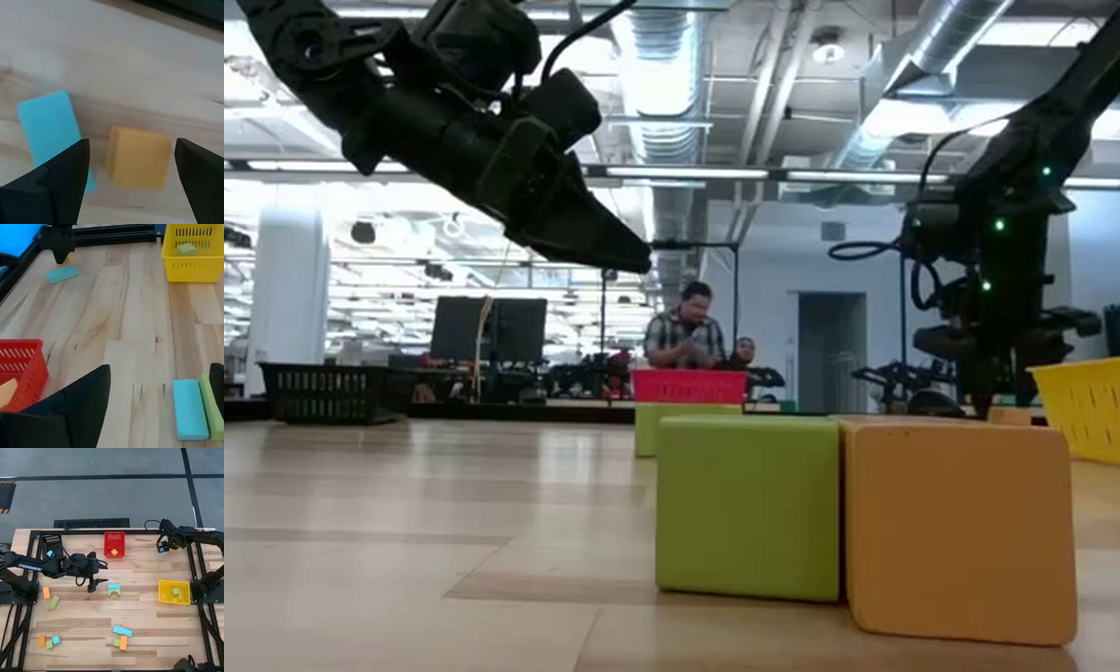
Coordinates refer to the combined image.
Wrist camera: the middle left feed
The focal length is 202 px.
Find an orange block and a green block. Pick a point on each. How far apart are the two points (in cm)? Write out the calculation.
Orange block: pixel (2, 393), depth ≈ 21.6 cm
Green block: pixel (187, 249), depth ≈ 39.0 cm
Gap in the image plane ≈ 33.3 cm
Depth gap = 39.0 − 21.6 = 17.4 cm
Straight-line distance = √(gap in the image plane² + depth gap²) = √(33.3² + 17.4²) = 37.6 cm
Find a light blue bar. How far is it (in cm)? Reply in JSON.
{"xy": [189, 409], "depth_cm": 20.4}
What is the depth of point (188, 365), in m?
0.26
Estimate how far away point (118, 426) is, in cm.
21.5
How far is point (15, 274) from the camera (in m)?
0.43
